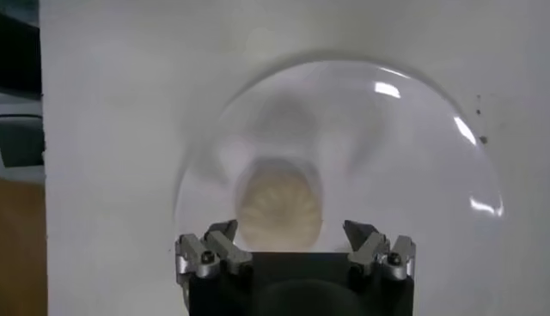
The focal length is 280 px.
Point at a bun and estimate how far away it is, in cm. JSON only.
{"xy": [279, 207], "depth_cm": 26.5}
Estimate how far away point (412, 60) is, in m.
0.286
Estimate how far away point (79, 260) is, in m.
0.259
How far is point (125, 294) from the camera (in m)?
0.260
